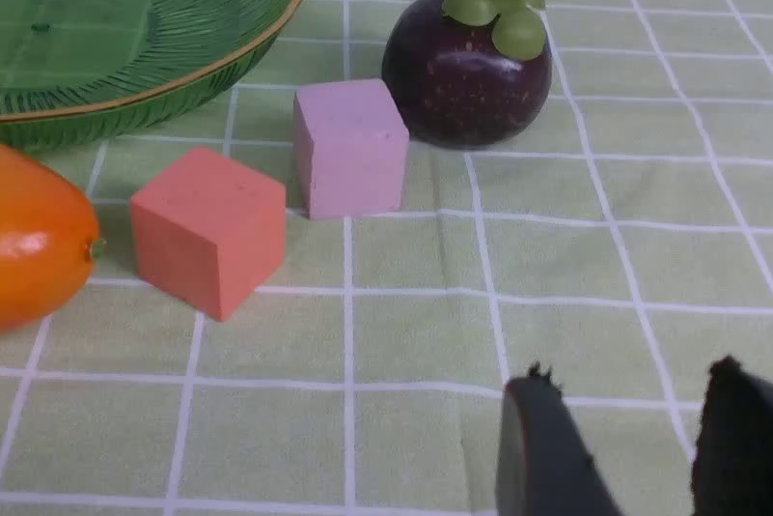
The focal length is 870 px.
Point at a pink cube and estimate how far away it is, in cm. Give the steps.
Position in the image: (349, 123)
Endpoints: (346, 81), (357, 216)
Apparent size = √((357 − 346)² + (216 − 81)²) = 135 px
True size ≈ 4.8 cm
Distance from the camera = focal length × true size / apparent size = 870 × 4.8 / 135 = 30.9 cm
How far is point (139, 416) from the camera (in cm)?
25.4
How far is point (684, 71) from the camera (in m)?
0.385
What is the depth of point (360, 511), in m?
0.232
